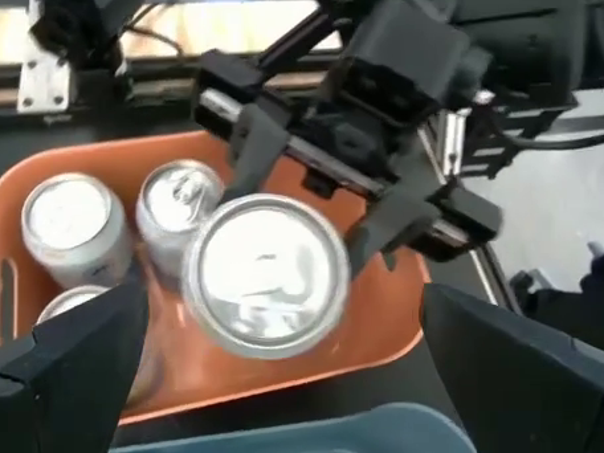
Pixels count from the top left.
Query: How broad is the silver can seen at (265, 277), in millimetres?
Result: 62
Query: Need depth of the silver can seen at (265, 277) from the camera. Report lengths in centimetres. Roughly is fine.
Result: 16
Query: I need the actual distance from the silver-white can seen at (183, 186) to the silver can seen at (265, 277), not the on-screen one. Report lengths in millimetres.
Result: 146
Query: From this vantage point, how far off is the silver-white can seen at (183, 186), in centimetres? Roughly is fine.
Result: 29
